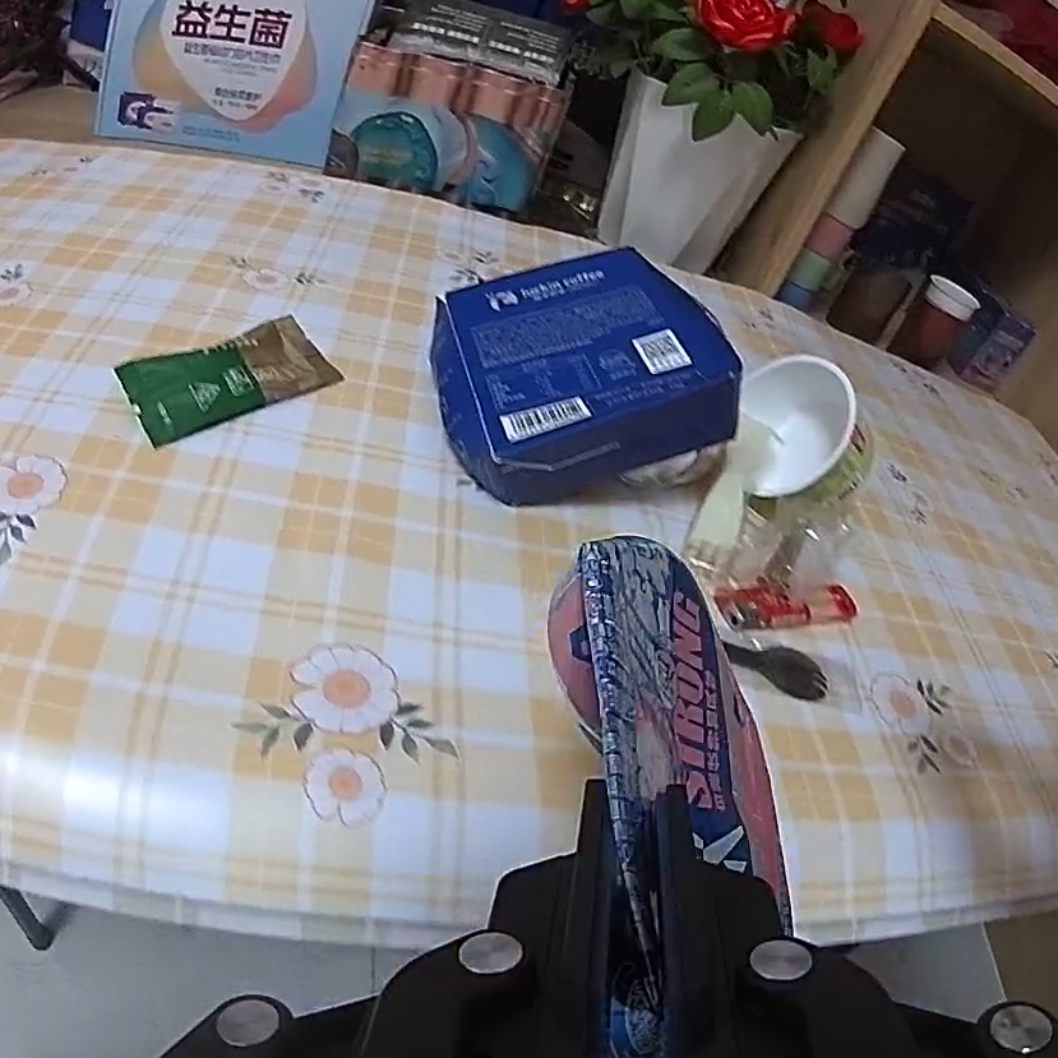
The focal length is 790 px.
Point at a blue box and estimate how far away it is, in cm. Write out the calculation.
Position in the image: (582, 372)
Endpoints: (441, 412), (725, 335)
Apparent size = √((725 - 441)² + (412 - 335)²) = 294 px
Physical size ≈ 14.5 cm
Depth = focal length × physical size / apparent size = 790 × 14.5 / 294 = 39.0 cm
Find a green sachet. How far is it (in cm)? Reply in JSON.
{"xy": [178, 394], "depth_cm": 31.4}
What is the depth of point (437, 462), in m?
0.371
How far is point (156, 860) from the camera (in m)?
0.207
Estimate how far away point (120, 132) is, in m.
0.569
